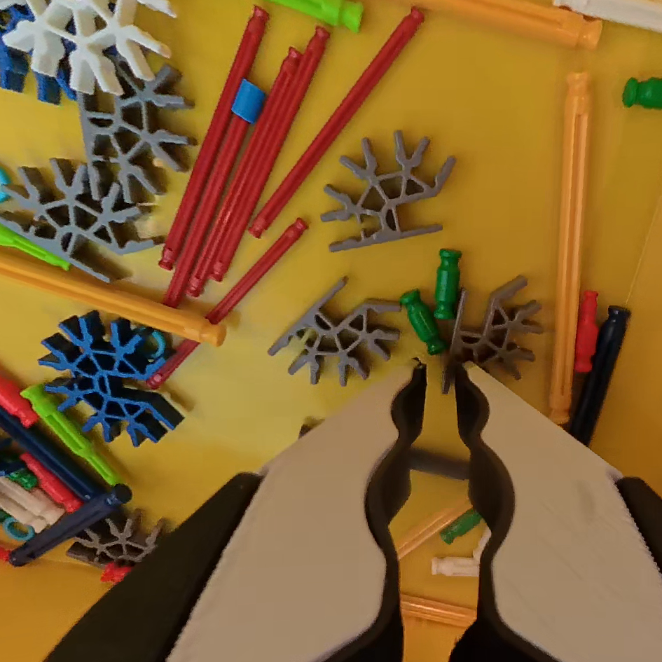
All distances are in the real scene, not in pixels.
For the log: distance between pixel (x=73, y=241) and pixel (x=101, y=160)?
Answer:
They're about 0.021 m apart.
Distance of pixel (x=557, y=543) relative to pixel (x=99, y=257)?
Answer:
Straight line: 0.136 m.
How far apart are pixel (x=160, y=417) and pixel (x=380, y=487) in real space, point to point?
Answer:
Somewhere around 0.090 m.
